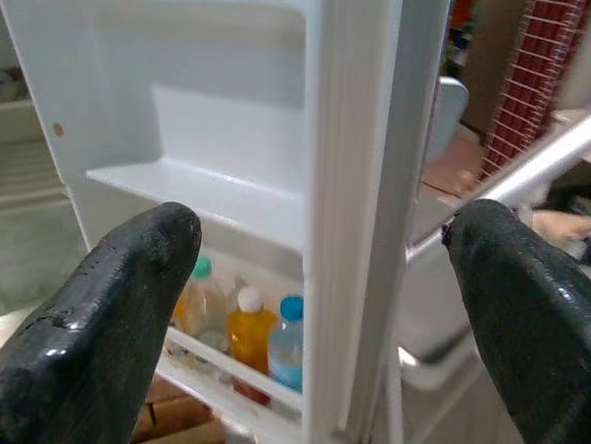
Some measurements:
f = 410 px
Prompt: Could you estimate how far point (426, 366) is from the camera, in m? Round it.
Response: about 0.50 m

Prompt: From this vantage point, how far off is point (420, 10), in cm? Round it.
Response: about 26 cm

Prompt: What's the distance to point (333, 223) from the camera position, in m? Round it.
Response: about 0.32 m

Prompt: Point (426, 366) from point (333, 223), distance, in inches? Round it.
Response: about 11 in

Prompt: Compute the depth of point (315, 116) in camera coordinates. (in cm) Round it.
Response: about 26 cm

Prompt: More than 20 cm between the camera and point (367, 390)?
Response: yes

